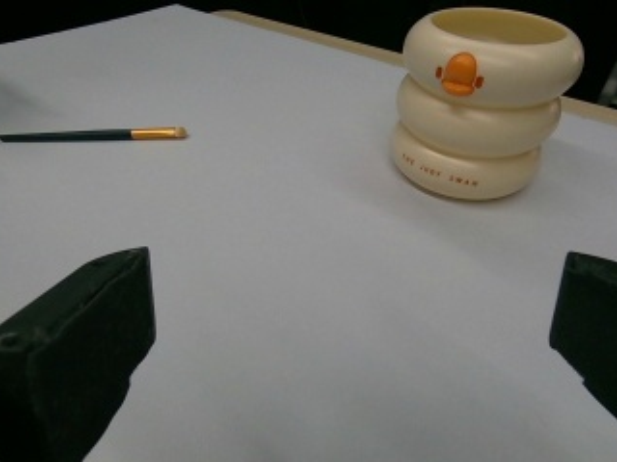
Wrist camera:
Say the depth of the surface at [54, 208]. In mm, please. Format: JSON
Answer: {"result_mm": 274}
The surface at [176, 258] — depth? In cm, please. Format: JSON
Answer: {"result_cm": 23.8}
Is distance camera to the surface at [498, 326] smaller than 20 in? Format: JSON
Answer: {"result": true}
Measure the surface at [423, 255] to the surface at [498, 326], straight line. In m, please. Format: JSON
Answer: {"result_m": 0.056}
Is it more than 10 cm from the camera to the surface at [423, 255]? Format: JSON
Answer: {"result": true}
